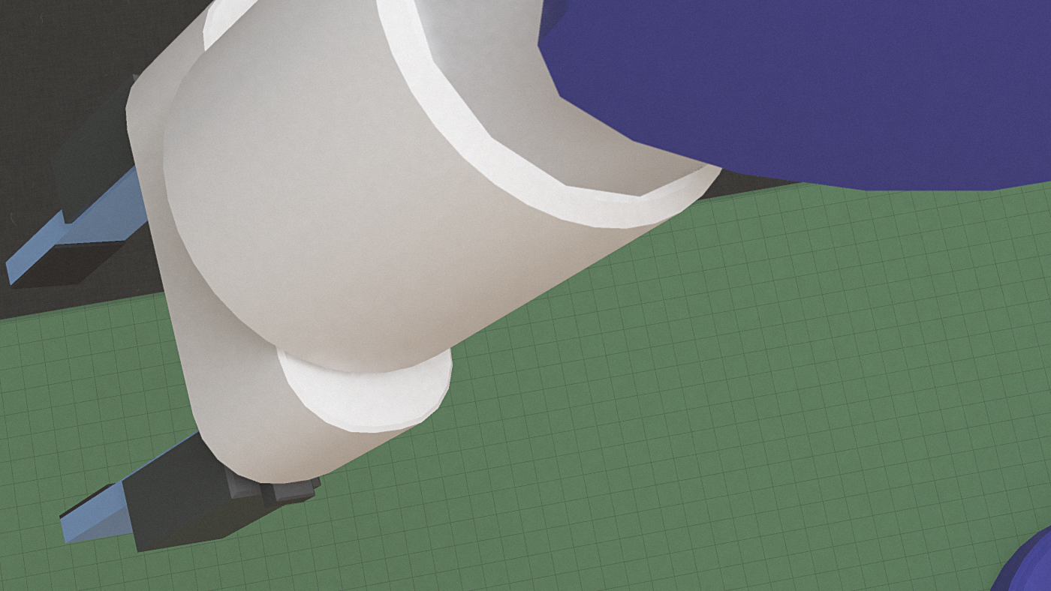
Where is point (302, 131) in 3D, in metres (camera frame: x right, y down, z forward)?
(-0.035, -0.026, 0.313)

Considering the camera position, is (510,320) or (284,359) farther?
(510,320)

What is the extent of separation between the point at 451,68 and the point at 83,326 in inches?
19.09

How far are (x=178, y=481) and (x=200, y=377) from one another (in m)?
0.04

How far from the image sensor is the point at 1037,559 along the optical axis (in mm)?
708

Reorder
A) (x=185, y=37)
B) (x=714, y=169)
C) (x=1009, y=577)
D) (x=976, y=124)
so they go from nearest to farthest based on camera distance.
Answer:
1. (x=976, y=124)
2. (x=714, y=169)
3. (x=185, y=37)
4. (x=1009, y=577)

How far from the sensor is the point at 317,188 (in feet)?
1.04

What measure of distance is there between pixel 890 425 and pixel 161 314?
27.6cm

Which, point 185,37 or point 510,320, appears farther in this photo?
point 510,320

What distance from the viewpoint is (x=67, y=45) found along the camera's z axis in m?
1.68

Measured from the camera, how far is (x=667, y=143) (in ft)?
0.91

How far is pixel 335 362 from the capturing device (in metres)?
0.35

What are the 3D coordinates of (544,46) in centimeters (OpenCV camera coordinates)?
(0.2, -3.1, 24.8)

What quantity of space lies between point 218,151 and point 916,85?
0.13 m

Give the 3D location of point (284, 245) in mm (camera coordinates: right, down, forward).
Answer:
(-39, -8, 328)

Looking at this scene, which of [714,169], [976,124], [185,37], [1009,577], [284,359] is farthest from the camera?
[1009,577]

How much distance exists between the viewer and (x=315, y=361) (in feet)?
1.16

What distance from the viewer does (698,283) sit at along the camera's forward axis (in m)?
0.76

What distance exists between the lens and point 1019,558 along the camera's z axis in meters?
0.72

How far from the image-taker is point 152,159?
1.269 feet

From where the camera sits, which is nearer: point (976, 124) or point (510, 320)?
point (976, 124)

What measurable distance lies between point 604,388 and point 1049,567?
172mm

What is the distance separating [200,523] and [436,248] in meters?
0.12
